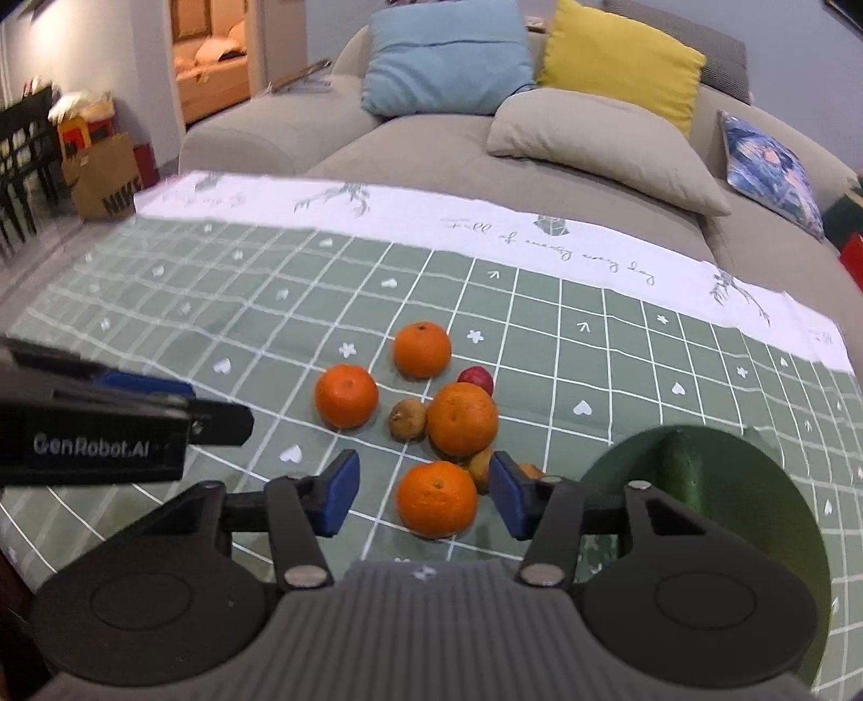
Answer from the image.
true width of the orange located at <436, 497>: 0.05m
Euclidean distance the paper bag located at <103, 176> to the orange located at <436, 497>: 2.00m
